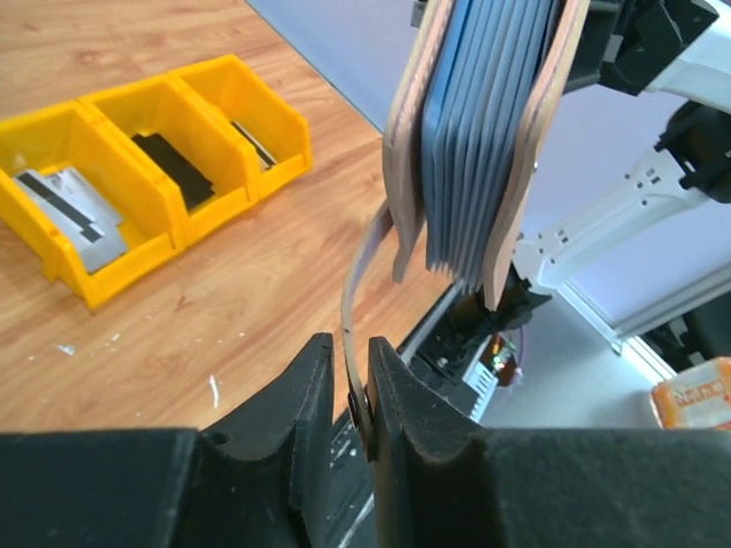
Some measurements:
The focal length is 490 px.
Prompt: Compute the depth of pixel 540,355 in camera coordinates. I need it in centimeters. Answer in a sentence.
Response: From the viewpoint of this photo, pixel 540,355 is 77.4 centimeters away.

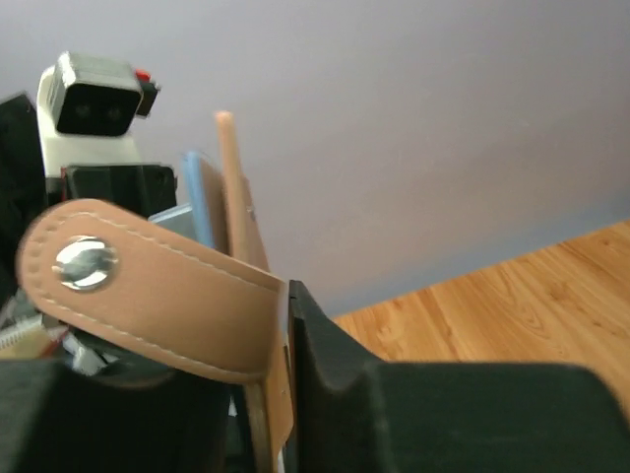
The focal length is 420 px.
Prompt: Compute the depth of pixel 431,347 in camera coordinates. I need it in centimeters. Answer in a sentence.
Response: From the viewpoint of this photo, pixel 431,347 is 65.1 centimeters away.

